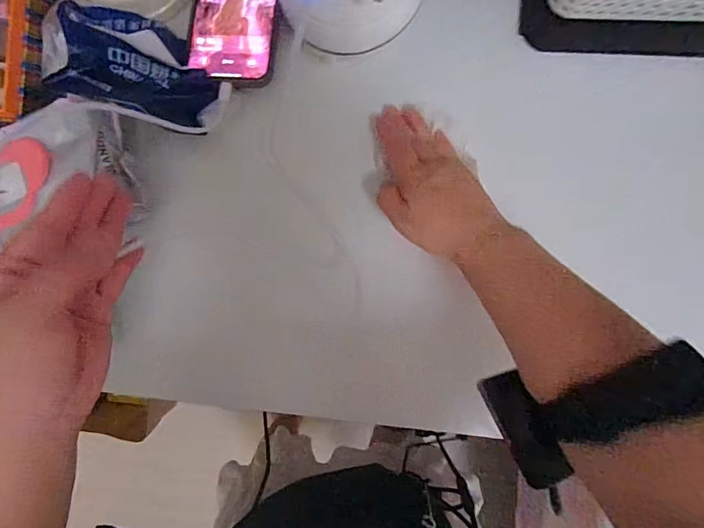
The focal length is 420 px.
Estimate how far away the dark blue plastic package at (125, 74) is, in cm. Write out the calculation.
Endpoints: (41, 38), (230, 91)
Real size ~ 16.8 cm
Size in the image = sqrt((230 - 41)**2 + (91 - 38)**2) = 196 px
Distance = focal length * real size / size in the image = 420 * 16.8 / 196 = 36.0 cm
